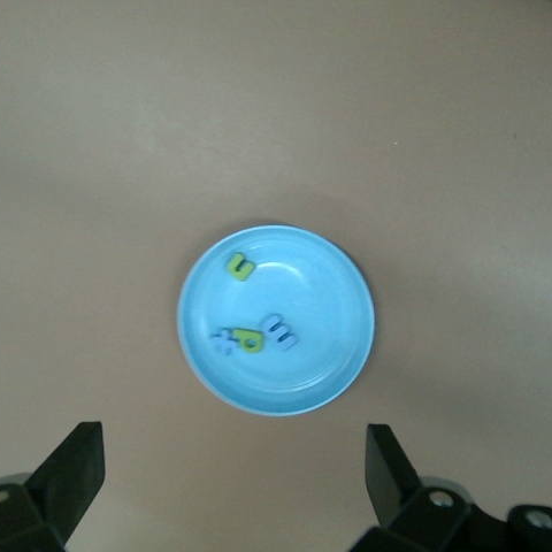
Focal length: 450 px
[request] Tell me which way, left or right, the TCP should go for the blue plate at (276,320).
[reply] Right.
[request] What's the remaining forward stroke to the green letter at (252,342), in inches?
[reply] 12.4 in.
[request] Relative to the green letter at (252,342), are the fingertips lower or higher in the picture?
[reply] Lower.
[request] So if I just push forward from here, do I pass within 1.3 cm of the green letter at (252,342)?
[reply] No.
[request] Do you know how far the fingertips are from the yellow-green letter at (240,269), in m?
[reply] 0.311 m.
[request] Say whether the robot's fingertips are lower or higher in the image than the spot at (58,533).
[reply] Higher.
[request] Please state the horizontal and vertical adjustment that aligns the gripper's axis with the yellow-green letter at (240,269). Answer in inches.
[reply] 0.5 in left and 1.9 in up.
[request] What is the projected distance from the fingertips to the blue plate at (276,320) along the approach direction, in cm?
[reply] 30.5 cm.
